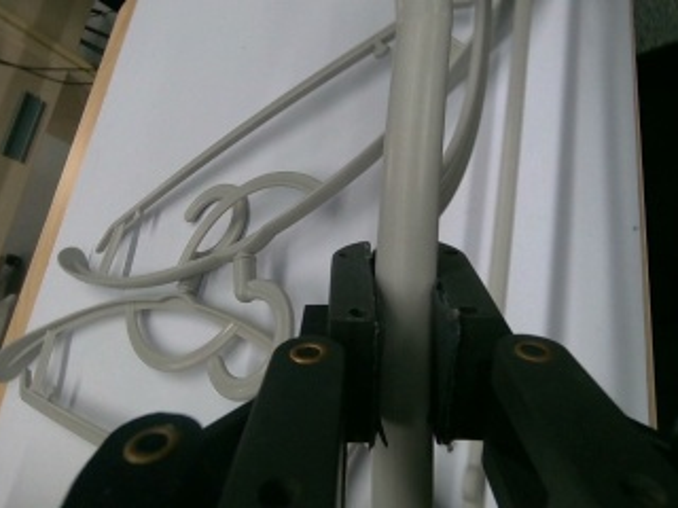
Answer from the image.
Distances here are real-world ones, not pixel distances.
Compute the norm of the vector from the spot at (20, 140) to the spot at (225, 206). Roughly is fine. Approx. 1419 millimeters.
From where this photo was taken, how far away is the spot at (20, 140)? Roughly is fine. Approx. 1382 millimeters.
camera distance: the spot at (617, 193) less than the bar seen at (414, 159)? No.
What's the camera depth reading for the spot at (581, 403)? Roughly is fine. Approx. 59 millimeters.
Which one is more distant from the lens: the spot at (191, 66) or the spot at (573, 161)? The spot at (191, 66).
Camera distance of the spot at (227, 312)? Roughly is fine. Approx. 293 millimeters.
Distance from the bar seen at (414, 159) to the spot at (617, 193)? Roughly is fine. Approx. 143 millimeters.
